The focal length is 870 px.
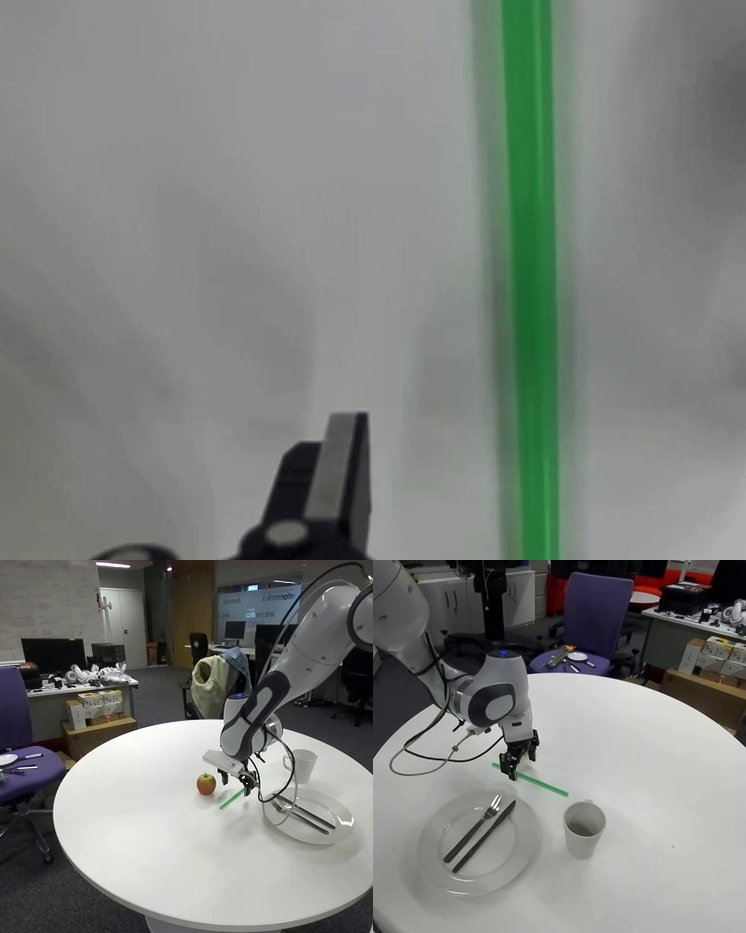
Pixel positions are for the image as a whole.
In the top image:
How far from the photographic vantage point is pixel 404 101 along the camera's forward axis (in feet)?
0.49

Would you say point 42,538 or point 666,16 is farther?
point 42,538

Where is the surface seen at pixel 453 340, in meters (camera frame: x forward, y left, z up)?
(0.163, -0.015, -0.011)

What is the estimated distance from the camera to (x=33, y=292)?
0.534ft

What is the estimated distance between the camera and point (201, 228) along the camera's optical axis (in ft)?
0.52

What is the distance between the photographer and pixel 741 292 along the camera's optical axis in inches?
6.19

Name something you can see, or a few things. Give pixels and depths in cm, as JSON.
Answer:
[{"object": "straw", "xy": [530, 260], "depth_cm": 15.7}]

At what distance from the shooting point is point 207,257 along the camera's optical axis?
0.16m

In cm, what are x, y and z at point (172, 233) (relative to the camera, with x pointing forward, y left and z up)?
(15.8, 3.5, 0.8)

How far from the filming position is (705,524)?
0.17 m

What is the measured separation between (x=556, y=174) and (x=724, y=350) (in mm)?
48

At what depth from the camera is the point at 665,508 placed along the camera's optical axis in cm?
17.3

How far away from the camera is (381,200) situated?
154mm

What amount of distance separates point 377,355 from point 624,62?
0.07m

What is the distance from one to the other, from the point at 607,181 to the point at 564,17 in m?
0.03

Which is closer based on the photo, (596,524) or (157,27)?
(157,27)

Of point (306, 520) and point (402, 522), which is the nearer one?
point (306, 520)

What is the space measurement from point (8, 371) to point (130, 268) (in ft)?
0.11
